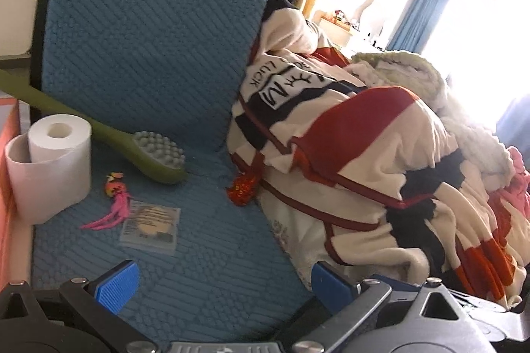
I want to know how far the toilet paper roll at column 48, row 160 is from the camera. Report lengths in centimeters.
29.1 cm

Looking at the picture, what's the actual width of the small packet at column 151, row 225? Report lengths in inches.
3.0 in

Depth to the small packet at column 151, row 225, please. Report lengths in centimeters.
39.5 cm

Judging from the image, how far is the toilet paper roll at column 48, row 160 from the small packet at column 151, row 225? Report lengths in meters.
0.170 m

